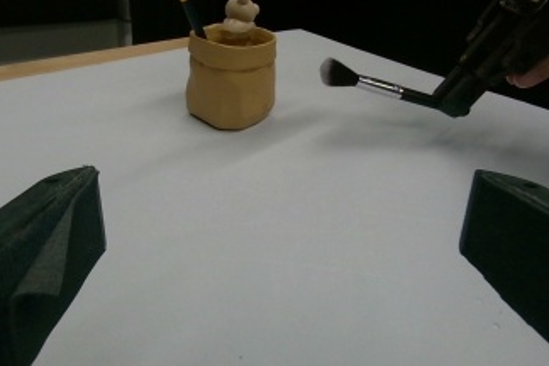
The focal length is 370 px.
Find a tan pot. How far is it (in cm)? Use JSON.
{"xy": [232, 73], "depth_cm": 30.1}
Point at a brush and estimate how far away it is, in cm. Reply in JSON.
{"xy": [190, 11], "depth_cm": 28.6}
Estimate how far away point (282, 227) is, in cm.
23.9
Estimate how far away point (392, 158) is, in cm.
32.7
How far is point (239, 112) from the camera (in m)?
0.322
